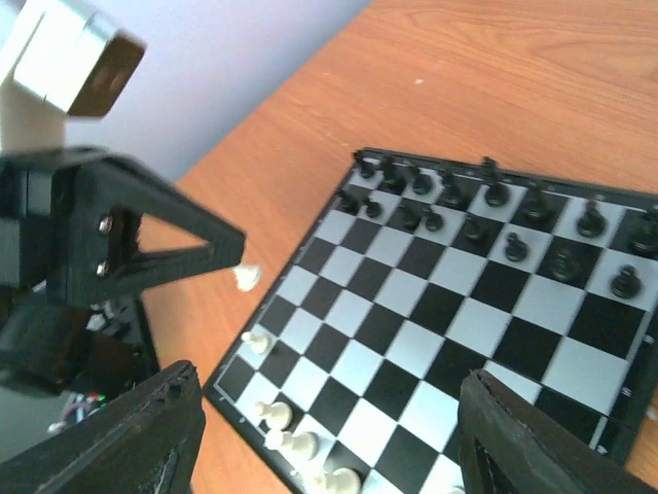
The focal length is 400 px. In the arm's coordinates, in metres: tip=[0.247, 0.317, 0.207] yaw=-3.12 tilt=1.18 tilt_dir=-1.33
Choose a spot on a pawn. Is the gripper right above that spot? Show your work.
Pawn: pixel (278, 414)
Where the gripper would land: (486, 471)
Error right in the image: about -0.136 m
Error up in the image: about 0.044 m
Image right, in the arm's axes = (cos(yaw), sin(yaw)) = (cos(-3.12), sin(-3.12)) = (-1.000, -0.022)
Image up, in the arm's axes = (-sin(yaw), cos(yaw)) = (0.022, -1.000)
Move = error right * image right + error up * image up = -0.136 * (-1.000, -0.022) + 0.044 * (0.022, -1.000) = (0.137, -0.041) m
Goal = tip + move = (0.247, 0.317) + (0.137, -0.041) = (0.384, 0.276) m
Distance to move = sqrt(0.137^2 + (-0.041)^2) = 0.143 m
Lined up (within 0.02 m)? 0.143 >= 0.02, so no
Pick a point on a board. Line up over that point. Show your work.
Board: pixel (385, 308)
Where the gripper would land: (486, 471)
Error right in the image: about -0.051 m
Error up in the image: about 0.112 m
Image right, in the arm's axes = (cos(yaw), sin(yaw)) = (cos(-3.12), sin(-3.12)) = (-1.000, -0.022)
Image up, in the arm's axes = (-sin(yaw), cos(yaw)) = (0.022, -1.000)
Move = error right * image right + error up * image up = -0.051 * (-1.000, -0.022) + 0.112 * (0.022, -1.000) = (0.053, -0.111) m
Goal = tip + move = (0.247, 0.317) + (0.053, -0.111) = (0.300, 0.206) m
Distance to move = sqrt(0.053^2 + (-0.111)^2) = 0.123 m
Lined up already (within 0.02 m)? 0.123 >= 0.02, so no
